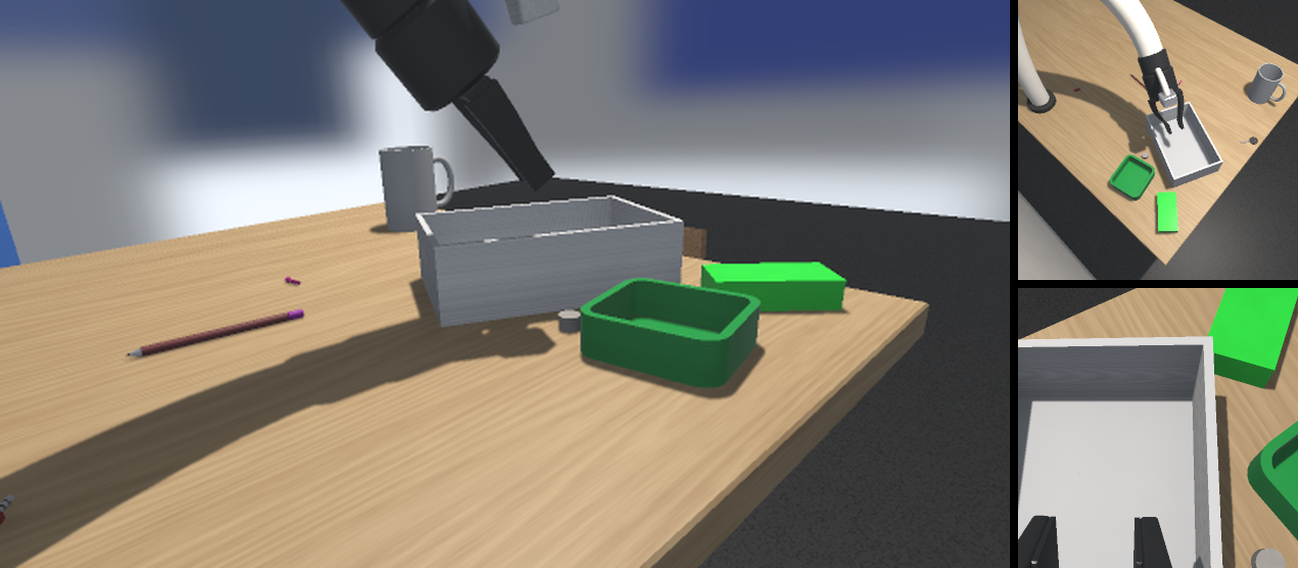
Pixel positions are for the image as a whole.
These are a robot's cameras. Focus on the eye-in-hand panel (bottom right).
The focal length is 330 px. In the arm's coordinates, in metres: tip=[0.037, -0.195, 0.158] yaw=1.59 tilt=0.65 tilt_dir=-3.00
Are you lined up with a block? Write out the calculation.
Block: at (1255, 318)
Going straight down, the gripper lands at: (1124, 551)
Error right in the image ≈ 0.093 m
Error up in the image ≈ 0.156 m
Image right, in the arm's axes = (cos(yaw), sin(yaw)) = (cos(1.59), sin(1.59)) = (-0.019, 1.000)
Image up, in the arm's axes = (-sin(yaw), cos(yaw)) = (-1.000, -0.019)
Move = error right * image right + error up * image up = 0.093 * (-0.019, 1.000) + 0.156 * (-1.000, -0.019) = (-0.158, 0.090) m
Goal = tip + move = (0.037, -0.195) + (-0.158, 0.090) = (-0.121, -0.105) m
Length of the move = sqrt((-0.158)^2 + 0.090^2) = 0.182 m
Lined up (within 0.02 m)? 0.182 >= 0.02, so no
